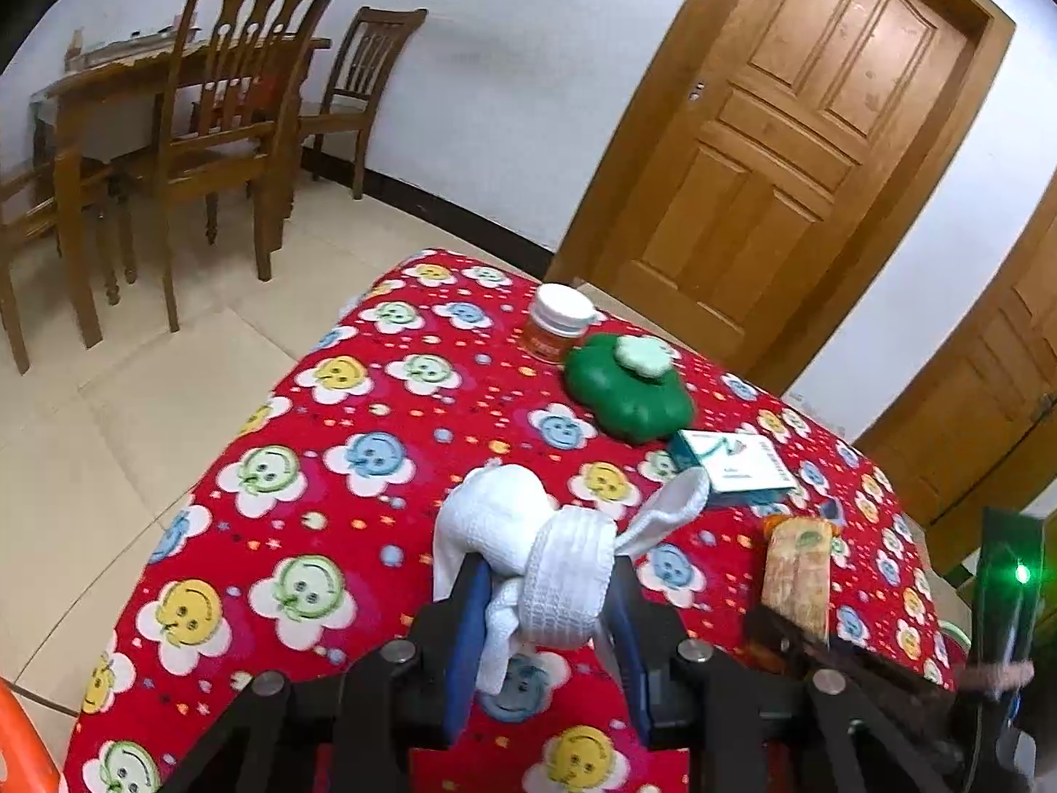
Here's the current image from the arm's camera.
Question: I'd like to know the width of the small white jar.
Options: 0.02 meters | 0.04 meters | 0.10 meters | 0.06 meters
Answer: 0.04 meters

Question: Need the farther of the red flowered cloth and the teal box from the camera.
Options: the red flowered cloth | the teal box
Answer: the teal box

